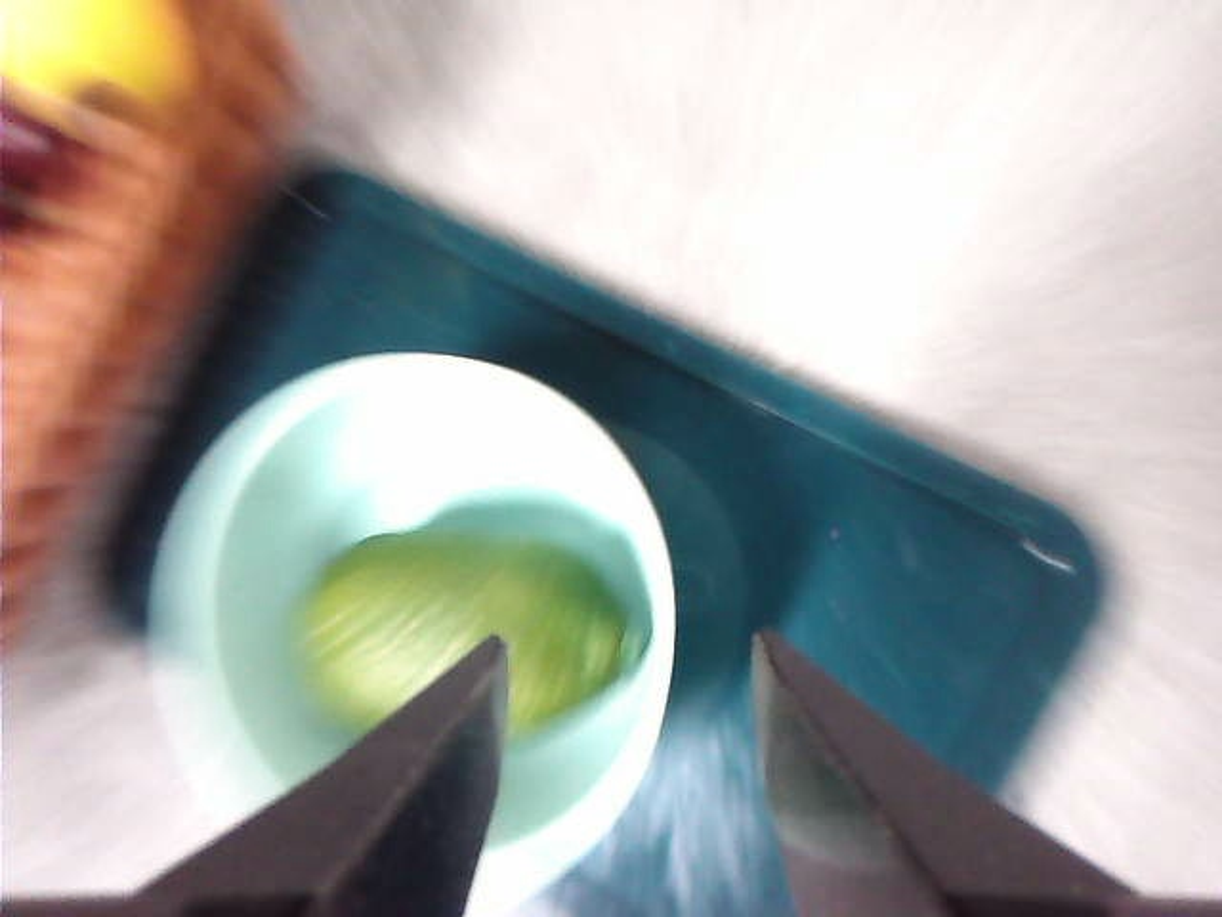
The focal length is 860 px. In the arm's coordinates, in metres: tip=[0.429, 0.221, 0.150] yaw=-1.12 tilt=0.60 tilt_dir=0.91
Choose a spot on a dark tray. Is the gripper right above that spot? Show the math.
Dark tray: at (940, 587)
Where the gripper would land: (741, 633)
Offset right in the picture: about 0.049 m
Offset up in the picture: about 0.012 m
Picture right, in the arm's axes = (cos(yaw), sin(yaw)) = (cos(-1.12), sin(-1.12)) = (0.436, -0.900)
Picture up, in the arm's axes = (-sin(yaw), cos(yaw)) = (0.900, 0.436)
Move = offset right * picture right + offset up * picture up = 0.049 * (0.436, -0.900) + 0.012 * (0.900, 0.436) = (0.032, -0.039) m
Target = tip + move = (0.429, 0.221) + (0.032, -0.039) = (0.461, 0.182) m
Distance to move = sqrt(0.032^2 + (-0.039)^2) = 0.050 m
Lined up (within 0.02 m)? 0.050 >= 0.02, so no
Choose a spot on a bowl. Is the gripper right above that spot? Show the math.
Bowl: at (367, 447)
Where the gripper would land: (741, 633)
Offset right in the picture: about -0.090 m
Offset up in the picture: about 0.044 m
Picture right, in the arm's axes = (cos(yaw), sin(yaw)) = (cos(-1.12), sin(-1.12)) = (0.436, -0.900)
Picture up, in the arm's axes = (-sin(yaw), cos(yaw)) = (0.900, 0.436)
Move = offset right * picture right + offset up * picture up = -0.090 * (0.436, -0.900) + 0.044 * (0.900, 0.436) = (0.000, 0.100) m
Target = tip + move = (0.429, 0.221) + (0.000, 0.100) = (0.429, 0.321) m
Distance to move = sqrt(0.000^2 + 0.100^2) = 0.100 m
Lined up (within 0.02 m)? 0.100 >= 0.02, so no
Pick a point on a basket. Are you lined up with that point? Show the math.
Basket: at (104, 287)
Where the gripper would land: (741, 633)
Offset right in the picture: about -0.163 m
Offset up in the picture: about 0.088 m
Picture right, in the arm's axes = (cos(yaw), sin(yaw)) = (cos(-1.12), sin(-1.12)) = (0.436, -0.900)
Picture up, in the arm's axes = (-sin(yaw), cos(yaw)) = (0.900, 0.436)
Move = offset right * picture right + offset up * picture up = -0.163 * (0.436, -0.900) + 0.088 * (0.900, 0.436) = (0.008, 0.185) m
Target = tip + move = (0.429, 0.221) + (0.008, 0.185) = (0.437, 0.406) m
Distance to move = sqrt(0.008^2 + 0.185^2) = 0.185 m
Lined up (within 0.02 m)? 0.185 >= 0.02, so no
